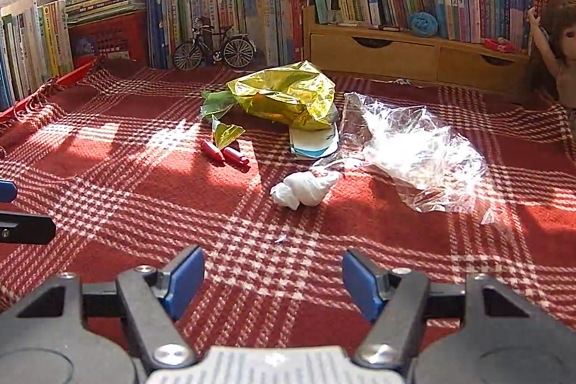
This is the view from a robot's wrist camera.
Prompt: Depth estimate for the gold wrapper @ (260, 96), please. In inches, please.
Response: Looks like 17.1 in.

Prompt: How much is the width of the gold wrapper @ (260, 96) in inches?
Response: Close to 4.7 in.

